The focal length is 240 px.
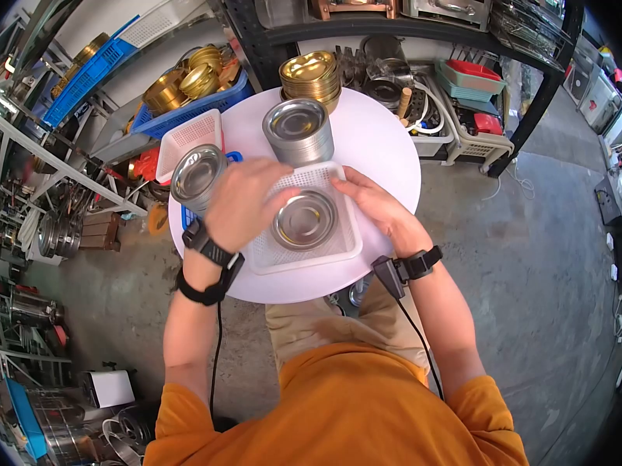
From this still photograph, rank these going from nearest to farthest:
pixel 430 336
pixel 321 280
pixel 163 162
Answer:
pixel 430 336
pixel 321 280
pixel 163 162

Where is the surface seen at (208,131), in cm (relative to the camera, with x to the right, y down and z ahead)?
(-26.6, -26.6, 54.2)

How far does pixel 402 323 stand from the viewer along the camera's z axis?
1.557 feet

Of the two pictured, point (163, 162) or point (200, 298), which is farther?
point (163, 162)

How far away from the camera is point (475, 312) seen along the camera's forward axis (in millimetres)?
909

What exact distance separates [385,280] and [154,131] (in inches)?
39.29

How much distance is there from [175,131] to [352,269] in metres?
0.552

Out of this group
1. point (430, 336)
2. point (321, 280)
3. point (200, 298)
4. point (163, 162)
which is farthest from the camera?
point (163, 162)

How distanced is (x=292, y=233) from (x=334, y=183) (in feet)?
0.394

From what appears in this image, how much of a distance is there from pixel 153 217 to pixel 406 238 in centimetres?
159.0

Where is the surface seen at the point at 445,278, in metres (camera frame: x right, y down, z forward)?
(0.199, 0.066, 0.310)

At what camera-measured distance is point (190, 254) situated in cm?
24.5

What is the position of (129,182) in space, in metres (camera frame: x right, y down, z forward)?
(-1.333, -0.381, 1.355)

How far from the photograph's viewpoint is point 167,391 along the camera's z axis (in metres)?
0.223

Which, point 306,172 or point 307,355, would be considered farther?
point 307,355

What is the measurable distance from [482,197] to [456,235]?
30.4 centimetres

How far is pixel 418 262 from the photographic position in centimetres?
31.5

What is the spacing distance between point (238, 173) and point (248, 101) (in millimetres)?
497

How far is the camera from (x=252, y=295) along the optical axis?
0.425 meters

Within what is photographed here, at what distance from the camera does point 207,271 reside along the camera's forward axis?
25.2 centimetres

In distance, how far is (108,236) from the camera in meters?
1.300

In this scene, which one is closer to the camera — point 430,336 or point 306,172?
point 430,336

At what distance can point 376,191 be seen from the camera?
0.333m
